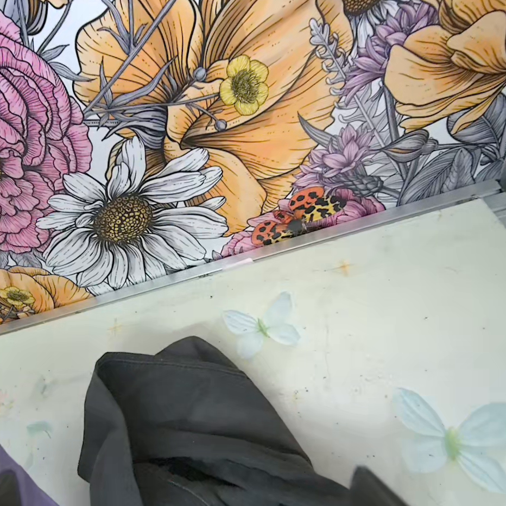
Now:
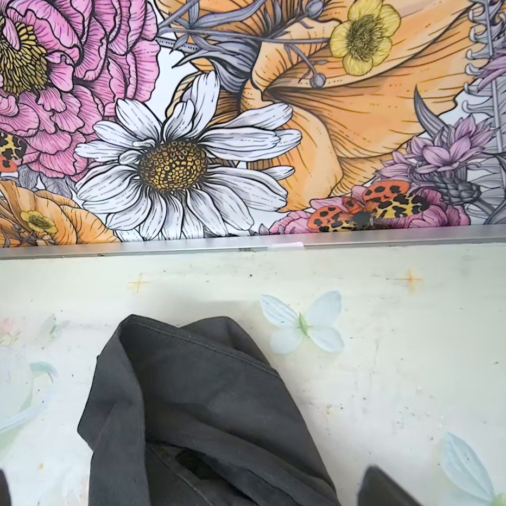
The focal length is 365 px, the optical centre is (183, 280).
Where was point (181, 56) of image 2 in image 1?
[106, 130]
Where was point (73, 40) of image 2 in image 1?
[16, 137]
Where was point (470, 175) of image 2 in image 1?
[368, 170]
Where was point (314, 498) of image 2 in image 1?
[286, 467]
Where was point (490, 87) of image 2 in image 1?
[354, 101]
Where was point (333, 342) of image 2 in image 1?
[290, 336]
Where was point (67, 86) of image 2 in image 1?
[18, 173]
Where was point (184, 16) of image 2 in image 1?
[101, 100]
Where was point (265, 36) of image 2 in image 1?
[169, 101]
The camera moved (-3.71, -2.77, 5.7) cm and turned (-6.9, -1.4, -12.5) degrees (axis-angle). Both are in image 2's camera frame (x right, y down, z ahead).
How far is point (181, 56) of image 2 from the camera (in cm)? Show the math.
In image 1: (106, 130)
Lens distortion: small, but non-square pixels can throw off triangulation
Depth by eye ≈ 38.6 cm
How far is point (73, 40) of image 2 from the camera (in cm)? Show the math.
In image 1: (16, 137)
Lens distortion: small, but non-square pixels can throw off triangulation
Depth by eye ≈ 39.0 cm
